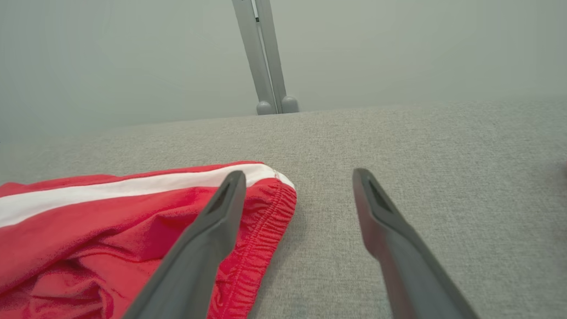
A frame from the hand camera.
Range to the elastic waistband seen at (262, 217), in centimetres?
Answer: about 17.0 cm
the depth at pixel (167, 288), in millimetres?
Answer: about 63 mm
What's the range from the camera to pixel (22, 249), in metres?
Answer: about 0.161 m
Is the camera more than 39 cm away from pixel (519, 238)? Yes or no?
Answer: no
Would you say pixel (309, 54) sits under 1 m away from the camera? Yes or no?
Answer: yes
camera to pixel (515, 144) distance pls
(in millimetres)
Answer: about 235 mm
